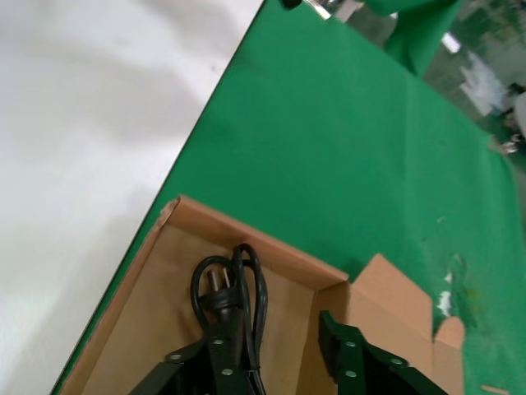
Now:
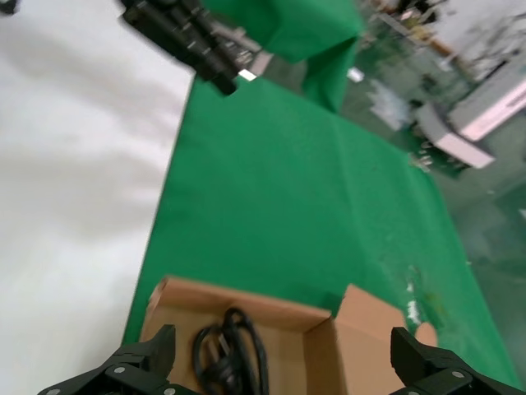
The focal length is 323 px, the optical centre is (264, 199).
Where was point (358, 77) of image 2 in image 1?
[455, 48]
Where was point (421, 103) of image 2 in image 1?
[523, 89]
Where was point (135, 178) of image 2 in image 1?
[176, 94]
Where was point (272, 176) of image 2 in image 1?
[323, 125]
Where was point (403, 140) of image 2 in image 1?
[490, 126]
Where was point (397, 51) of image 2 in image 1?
[512, 24]
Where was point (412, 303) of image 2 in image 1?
[446, 293]
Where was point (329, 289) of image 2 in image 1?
[356, 255]
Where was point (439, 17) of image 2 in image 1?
out of view
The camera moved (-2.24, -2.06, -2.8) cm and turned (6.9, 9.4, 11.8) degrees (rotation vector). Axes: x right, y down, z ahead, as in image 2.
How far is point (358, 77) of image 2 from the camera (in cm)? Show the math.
Match in image 1: (455, 48)
Lens distortion: small
Corrected for the turn = (455, 48) rotated by (-6.9, -9.4, -11.8) degrees = (356, 75)
Shift in x = 356 - 358 = -2 px, too small to triangulate
Estimated depth: about 335.6 cm
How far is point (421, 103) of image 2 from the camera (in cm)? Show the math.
Match in image 1: (523, 89)
Lens distortion: small
Corrected for the turn = (523, 89) rotated by (-6.9, -9.4, -11.8) degrees = (419, 101)
Shift in x = 419 - 421 = -2 px, too small to triangulate
Estimated depth: about 386.7 cm
